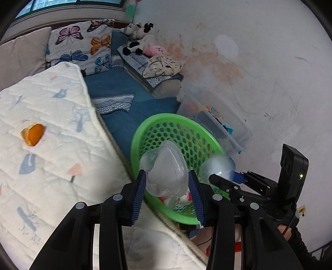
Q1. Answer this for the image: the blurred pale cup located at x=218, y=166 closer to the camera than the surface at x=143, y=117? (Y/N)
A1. Y.

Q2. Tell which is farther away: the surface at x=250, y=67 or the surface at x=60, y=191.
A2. The surface at x=250, y=67.

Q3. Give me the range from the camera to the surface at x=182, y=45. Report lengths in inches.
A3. ~33.7 in.

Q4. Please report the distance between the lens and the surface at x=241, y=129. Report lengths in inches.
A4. ~29.9 in.

